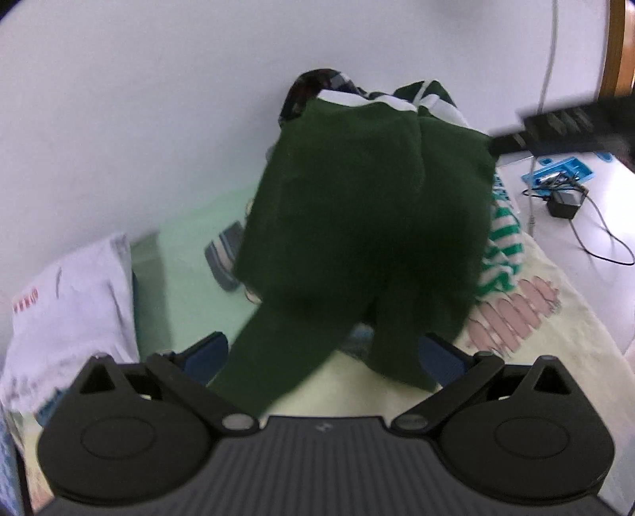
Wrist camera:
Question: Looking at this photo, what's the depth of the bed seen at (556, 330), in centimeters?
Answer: Approximately 22.3 centimeters.

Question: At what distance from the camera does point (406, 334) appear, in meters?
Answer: Point (406, 334) sits about 0.233 meters away.

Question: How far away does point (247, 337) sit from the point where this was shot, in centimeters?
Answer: Estimated at 27.2 centimeters.

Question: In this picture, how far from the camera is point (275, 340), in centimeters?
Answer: Point (275, 340) sits about 26.3 centimeters away.

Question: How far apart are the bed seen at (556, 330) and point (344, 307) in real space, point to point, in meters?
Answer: I'd say 0.216 meters.

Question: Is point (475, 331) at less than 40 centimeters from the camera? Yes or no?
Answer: yes

